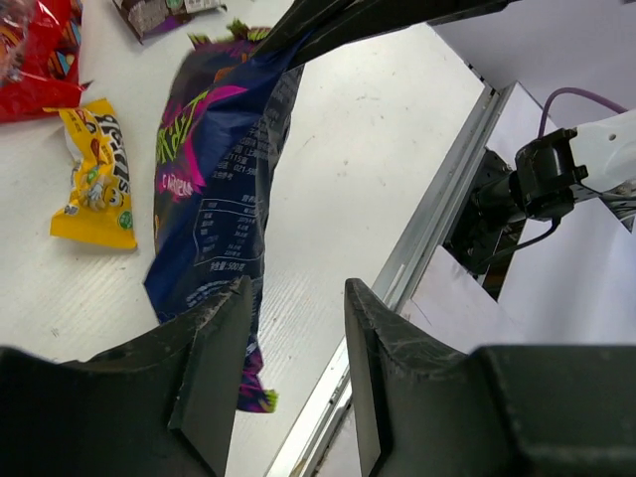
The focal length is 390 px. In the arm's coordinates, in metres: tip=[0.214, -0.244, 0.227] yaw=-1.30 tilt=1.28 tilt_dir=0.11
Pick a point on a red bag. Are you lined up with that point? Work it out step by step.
Red bag: pixel (41, 37)
Where the gripper would land, going straight down: (188, 340)
Offset right in the image ≈ -0.147 m
Offset up in the image ≈ 0.222 m
Image right, in the arm's axes = (cos(yaw), sin(yaw)) = (cos(-1.30), sin(-1.30)) = (0.267, -0.964)
Image up, in the arm's axes = (-sin(yaw), cos(yaw)) = (0.964, 0.267)
Move = offset right × image right + offset up × image up = -0.147 × (0.267, -0.964) + 0.222 × (0.964, 0.267) = (0.175, 0.201) m
Goal = tip + move = (0.214, -0.244) + (0.175, 0.201) = (0.389, -0.043) m
Length of the move = √(0.175² + 0.201²) = 0.267 m
Lined up (within 0.02 m)? 0.267 ≥ 0.02, so no
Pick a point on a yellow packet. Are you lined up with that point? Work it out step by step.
Yellow packet: pixel (95, 216)
Where the gripper would land, going straight down: (188, 340)
Offset right in the image ≈ -0.085 m
Offset up in the image ≈ 0.086 m
Image right, in the arm's axes = (cos(yaw), sin(yaw)) = (cos(-1.30), sin(-1.30)) = (0.267, -0.964)
Image up, in the arm's axes = (-sin(yaw), cos(yaw)) = (0.964, 0.267)
Move = offset right × image right + offset up × image up = -0.085 × (0.267, -0.964) + 0.086 × (0.964, 0.267) = (0.060, 0.105) m
Goal = tip + move = (0.214, -0.244) + (0.060, 0.105) = (0.274, -0.139) m
Length of the move = √(0.060² + 0.105²) = 0.121 m
Lined up (within 0.02 m)? 0.121 ≥ 0.02, so no
